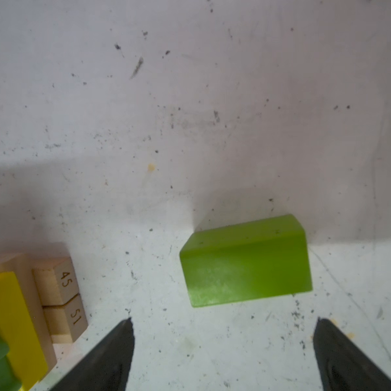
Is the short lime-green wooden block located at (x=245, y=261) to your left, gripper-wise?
No
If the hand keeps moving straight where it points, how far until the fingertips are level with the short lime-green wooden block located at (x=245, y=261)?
2.0cm
